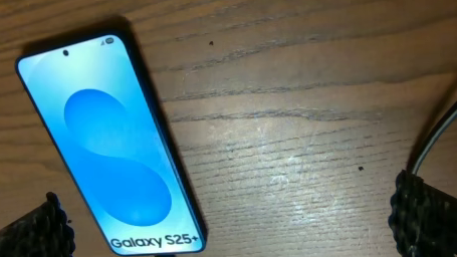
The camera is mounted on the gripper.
> How far off is the phone from whoever took this picture?
The phone lies at roughly 17.9 cm from the camera.
> From the gripper's perspective, how far above or below its aim is the phone?
From the hand camera's perspective, the phone is offset from the gripper centerline by 0.8 cm up.
> Should the hand be moved left or right to match up with the phone?
In the photo, the phone is found to the left of the gripper.
